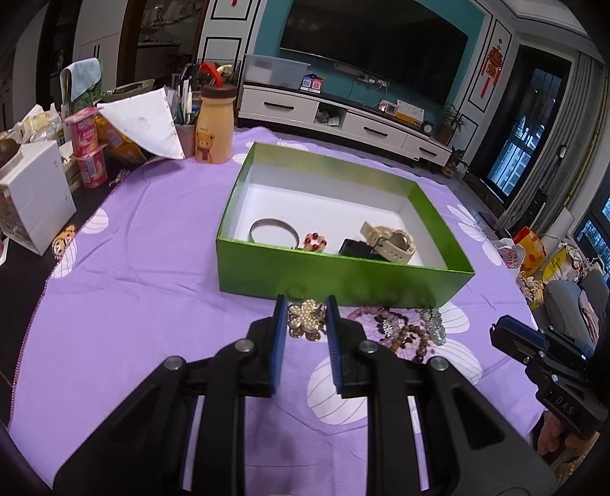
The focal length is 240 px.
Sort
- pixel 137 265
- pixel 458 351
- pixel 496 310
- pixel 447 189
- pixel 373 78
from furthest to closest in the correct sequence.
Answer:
pixel 373 78, pixel 447 189, pixel 496 310, pixel 458 351, pixel 137 265

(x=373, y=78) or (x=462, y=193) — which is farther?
(x=462, y=193)

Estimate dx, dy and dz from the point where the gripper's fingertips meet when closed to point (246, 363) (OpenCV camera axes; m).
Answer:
(-0.020, 0.008, -0.058)

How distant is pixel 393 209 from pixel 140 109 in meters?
0.518

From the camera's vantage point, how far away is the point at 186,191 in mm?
310

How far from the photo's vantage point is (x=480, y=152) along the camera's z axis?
2.206 meters

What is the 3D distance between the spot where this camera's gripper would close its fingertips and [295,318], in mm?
13

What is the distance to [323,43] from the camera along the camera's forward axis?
56.27 inches

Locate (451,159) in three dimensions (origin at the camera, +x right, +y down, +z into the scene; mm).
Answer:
(1667, -939, 2169)

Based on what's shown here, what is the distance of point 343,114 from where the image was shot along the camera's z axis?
1.719 meters

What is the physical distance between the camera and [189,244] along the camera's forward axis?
0.804 ft

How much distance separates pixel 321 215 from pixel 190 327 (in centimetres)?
23.6

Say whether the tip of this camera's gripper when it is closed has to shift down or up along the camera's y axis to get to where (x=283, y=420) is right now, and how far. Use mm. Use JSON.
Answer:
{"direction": "down", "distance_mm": 106}

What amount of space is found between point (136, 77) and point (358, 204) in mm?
3191

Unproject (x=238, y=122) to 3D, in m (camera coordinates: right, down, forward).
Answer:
(-0.547, -0.973, 1.684)

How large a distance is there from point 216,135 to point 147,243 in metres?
0.222

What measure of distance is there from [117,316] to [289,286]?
0.174 metres

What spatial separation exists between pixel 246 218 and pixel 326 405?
23.7 centimetres

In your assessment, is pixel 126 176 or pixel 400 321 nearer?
pixel 400 321

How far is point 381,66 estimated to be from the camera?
5.170 feet

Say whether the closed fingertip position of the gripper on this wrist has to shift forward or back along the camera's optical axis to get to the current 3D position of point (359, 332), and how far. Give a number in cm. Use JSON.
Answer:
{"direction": "back", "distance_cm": 4.1}

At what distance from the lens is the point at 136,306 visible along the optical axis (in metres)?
0.174

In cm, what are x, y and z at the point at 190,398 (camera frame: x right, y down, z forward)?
(-4.1, 5.6, 6.2)

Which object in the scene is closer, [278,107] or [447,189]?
[447,189]

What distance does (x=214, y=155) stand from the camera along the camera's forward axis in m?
0.373

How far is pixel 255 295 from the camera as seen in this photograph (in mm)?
220

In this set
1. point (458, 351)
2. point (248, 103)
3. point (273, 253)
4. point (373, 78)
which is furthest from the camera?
point (373, 78)
